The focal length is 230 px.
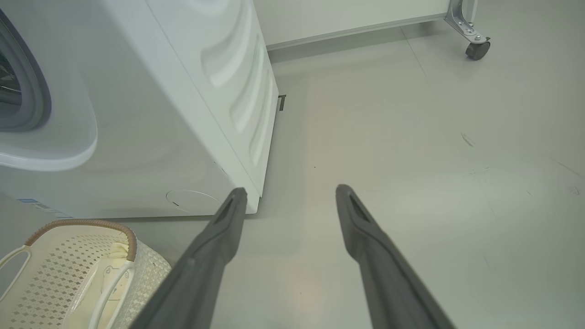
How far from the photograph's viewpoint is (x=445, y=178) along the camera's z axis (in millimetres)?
447

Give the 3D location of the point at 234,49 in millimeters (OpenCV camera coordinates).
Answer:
(-103, -205, 397)

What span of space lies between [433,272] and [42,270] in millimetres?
717

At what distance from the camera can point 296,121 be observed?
2.093 feet

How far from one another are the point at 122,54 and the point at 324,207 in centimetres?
39.2

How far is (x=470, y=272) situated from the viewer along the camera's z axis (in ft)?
1.12

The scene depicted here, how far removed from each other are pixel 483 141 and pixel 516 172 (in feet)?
0.28

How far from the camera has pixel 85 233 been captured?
0.42 m

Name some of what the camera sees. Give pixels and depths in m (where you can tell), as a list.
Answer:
- blue label (27, 200)
- washing machine (183, 114): 0.256 m

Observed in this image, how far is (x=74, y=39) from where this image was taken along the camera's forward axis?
186mm

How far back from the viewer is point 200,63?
292 mm

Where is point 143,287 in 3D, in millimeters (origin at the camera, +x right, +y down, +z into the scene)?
(-229, 188, 338)

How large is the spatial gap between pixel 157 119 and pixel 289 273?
12.67 inches

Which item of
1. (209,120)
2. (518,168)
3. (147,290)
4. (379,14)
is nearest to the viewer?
(209,120)

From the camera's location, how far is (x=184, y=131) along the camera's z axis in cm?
27.3

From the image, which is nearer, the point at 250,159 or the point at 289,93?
the point at 250,159

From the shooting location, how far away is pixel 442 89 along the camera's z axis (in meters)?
0.60

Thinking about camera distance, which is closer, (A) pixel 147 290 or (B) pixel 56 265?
(A) pixel 147 290
